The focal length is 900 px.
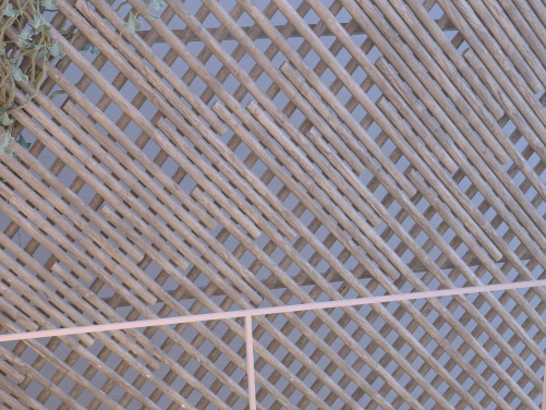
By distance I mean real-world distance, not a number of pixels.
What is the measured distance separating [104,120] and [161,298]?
0.56 meters

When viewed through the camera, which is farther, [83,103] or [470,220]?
[470,220]

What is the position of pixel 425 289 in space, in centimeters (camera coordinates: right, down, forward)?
(56, 30, 343)

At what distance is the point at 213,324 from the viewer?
3213 millimetres

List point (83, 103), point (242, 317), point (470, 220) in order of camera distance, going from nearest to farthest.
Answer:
point (83, 103) → point (242, 317) → point (470, 220)

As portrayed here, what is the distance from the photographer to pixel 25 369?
2.93m

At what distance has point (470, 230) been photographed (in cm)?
350

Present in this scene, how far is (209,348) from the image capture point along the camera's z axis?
14.7 feet

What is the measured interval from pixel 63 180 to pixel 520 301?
6.78 ft

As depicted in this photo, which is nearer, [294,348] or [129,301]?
[129,301]

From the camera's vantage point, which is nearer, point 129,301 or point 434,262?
point 129,301

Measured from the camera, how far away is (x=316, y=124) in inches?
129

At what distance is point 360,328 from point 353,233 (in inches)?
13.8

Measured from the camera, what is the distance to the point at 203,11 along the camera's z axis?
125 inches

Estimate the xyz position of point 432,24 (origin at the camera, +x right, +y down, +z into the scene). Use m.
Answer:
(0.51, -0.54, 3.39)

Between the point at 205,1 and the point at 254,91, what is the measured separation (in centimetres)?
29

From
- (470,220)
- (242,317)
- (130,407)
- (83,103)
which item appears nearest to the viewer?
(83,103)

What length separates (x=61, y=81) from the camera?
9.75 feet

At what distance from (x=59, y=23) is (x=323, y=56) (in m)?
0.83

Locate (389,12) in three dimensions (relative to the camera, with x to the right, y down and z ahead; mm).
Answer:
(366, -563, 3339)

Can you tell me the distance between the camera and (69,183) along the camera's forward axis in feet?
14.2

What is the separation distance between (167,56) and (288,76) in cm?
39

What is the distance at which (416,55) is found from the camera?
134 inches
